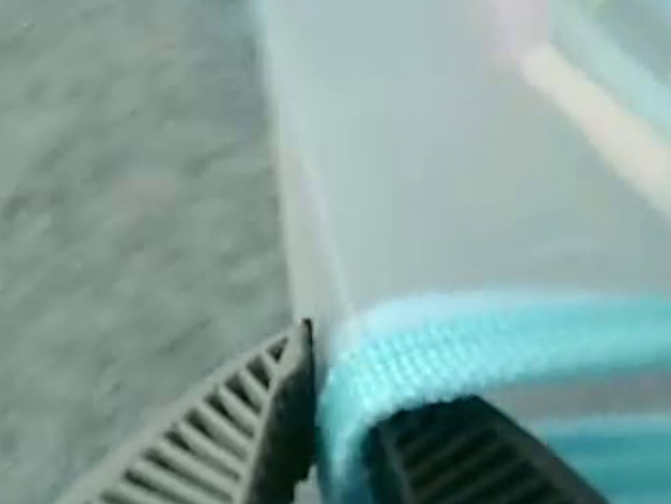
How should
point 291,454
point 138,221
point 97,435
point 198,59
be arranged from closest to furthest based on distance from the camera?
point 291,454, point 97,435, point 138,221, point 198,59

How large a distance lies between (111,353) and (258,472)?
0.125 m

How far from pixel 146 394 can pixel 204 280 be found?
31 mm

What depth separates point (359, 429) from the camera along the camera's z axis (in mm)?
109

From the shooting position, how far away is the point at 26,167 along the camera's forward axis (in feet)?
0.819

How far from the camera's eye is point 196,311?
21.8cm

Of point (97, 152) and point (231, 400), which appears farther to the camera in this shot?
point (97, 152)

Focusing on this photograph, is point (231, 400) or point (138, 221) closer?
point (231, 400)

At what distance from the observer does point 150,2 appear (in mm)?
281

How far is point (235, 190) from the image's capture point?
237 mm

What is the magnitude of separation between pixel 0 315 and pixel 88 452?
4.6 cm

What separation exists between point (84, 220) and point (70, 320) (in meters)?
0.030

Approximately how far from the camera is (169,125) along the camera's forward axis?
0.827ft

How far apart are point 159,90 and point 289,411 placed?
16.8 centimetres

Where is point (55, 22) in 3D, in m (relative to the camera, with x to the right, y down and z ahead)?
(-0.087, -0.072, 0.280)

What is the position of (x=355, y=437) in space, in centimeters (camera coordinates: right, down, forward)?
(0.3, 2.3, 11.0)

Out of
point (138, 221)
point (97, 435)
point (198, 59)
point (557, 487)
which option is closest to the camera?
point (557, 487)

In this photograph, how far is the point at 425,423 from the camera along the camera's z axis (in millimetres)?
107

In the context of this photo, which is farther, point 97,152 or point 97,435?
point 97,152

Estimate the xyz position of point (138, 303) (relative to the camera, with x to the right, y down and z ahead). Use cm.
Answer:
(-4.8, 1.2, 22.2)

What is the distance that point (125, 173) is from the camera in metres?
0.245

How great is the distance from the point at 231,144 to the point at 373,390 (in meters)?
0.150

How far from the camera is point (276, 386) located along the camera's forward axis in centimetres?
11.4
